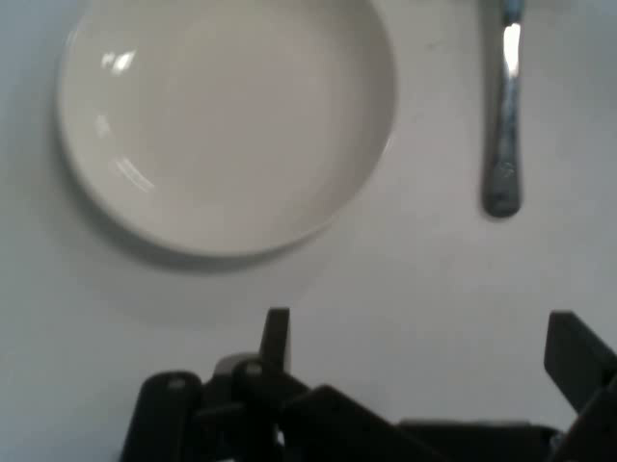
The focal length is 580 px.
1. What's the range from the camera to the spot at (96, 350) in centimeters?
31.2
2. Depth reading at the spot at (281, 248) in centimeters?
32.7
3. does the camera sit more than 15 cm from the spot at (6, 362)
Yes
